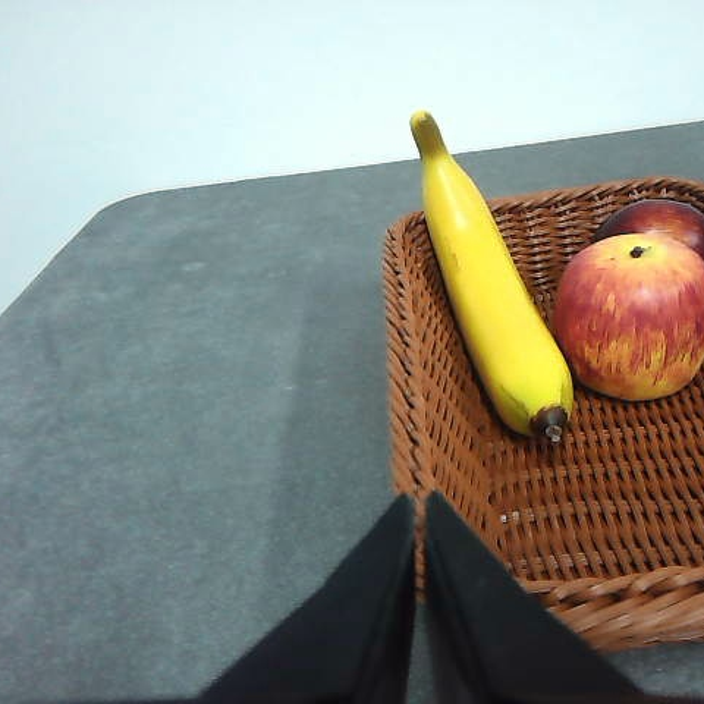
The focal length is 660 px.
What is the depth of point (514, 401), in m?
0.270
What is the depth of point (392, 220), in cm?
56.8
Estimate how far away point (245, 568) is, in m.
0.265
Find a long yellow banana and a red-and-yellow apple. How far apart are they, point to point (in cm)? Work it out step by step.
Long yellow banana: at (490, 295), depth: about 32.0 cm
Red-and-yellow apple: at (634, 316), depth: about 27.9 cm
Gap in the image plane: about 5.7 cm
Depth gap = 32.0 - 27.9 = 4.1 cm
Straight-line distance = sqrt(gap in the image plane^2 + depth gap^2) = sqrt(5.7^2 + 4.1^2) = 7.0 cm
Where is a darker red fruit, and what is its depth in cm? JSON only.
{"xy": [657, 223], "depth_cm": 33.1}
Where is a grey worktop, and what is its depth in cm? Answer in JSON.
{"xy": [175, 382], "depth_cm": 38.4}
